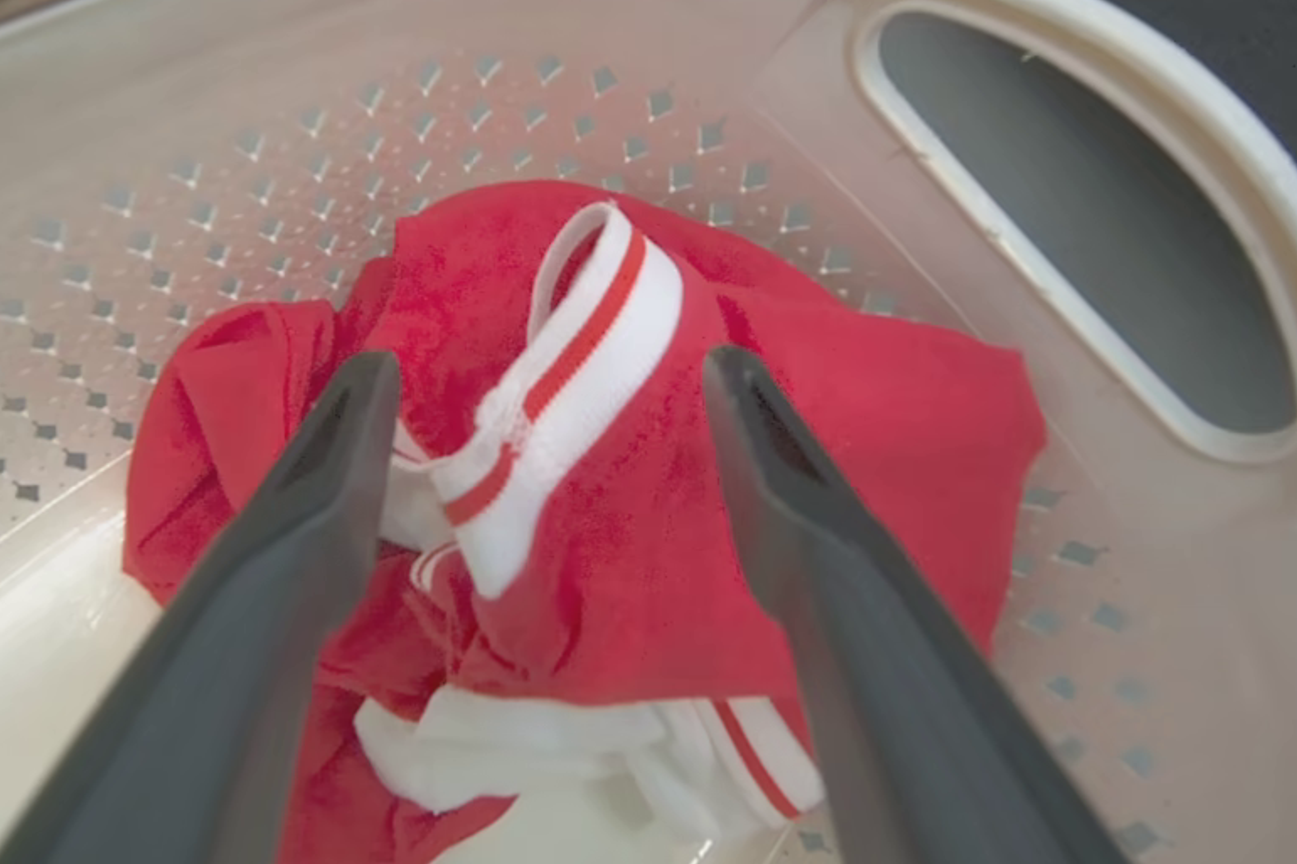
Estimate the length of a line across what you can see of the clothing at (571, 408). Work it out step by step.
True size ≈ 13.5 cm
Edges: (537, 183), (626, 771)
Size in pixels = √((626 − 537)² + (771 − 183)²) = 595 px
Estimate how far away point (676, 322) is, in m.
0.128
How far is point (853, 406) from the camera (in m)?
0.137
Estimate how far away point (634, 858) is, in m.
0.207
